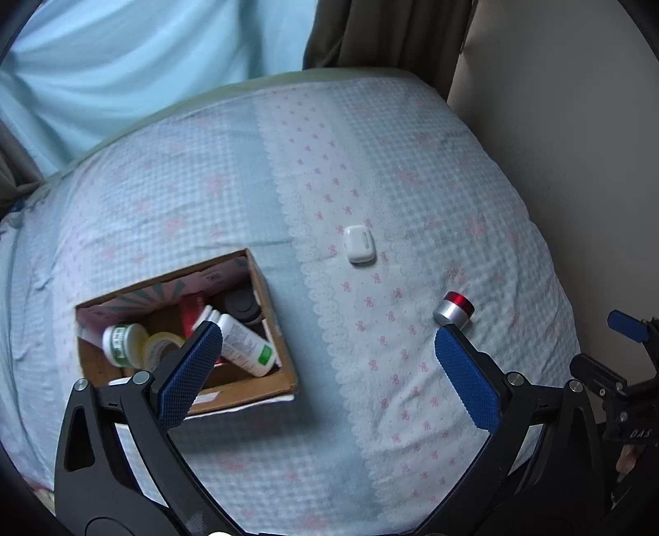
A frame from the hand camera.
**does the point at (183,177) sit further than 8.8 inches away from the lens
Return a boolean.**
true

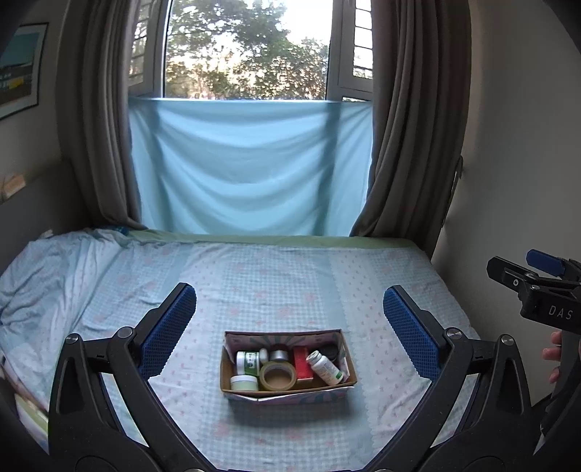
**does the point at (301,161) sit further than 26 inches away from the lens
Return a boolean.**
true

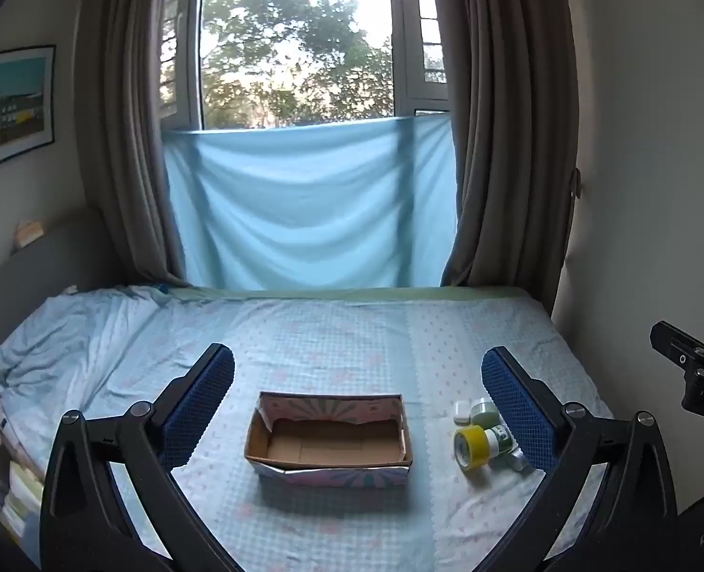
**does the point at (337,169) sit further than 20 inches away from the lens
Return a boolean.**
true

